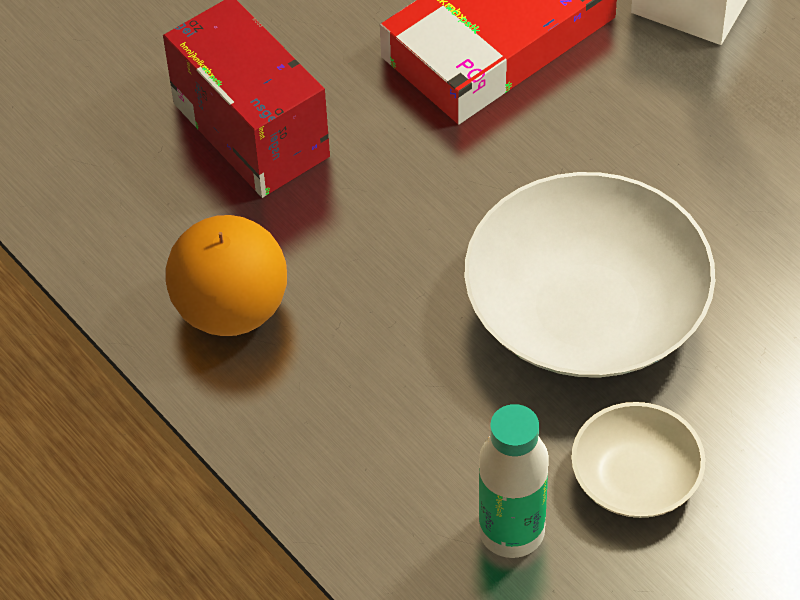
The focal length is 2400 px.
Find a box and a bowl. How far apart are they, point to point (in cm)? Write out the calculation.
Box: at (247, 96), depth ≈ 170.8 cm
Bowl: at (638, 459), depth ≈ 161.4 cm
Gap in the image plane ≈ 36.8 cm
Depth gap = 170.8 - 161.4 = 9.4 cm
Distance = √(gap in the image plane² + depth gap²) = √(36.8² + 9.4²) = 38.0 cm
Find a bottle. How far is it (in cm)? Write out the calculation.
Pixel: (513, 483)
Edge pixels: (479, 481), (547, 481)
Size in pixels = 547 - 479 = 68 px
True size ≈ 4.3 cm
Depth = focal length · true size / size in pixels = 2400 · 4.3 / 68 = 151.8 cm
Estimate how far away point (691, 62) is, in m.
1.82
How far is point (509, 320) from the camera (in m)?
1.67
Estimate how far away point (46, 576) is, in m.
2.64
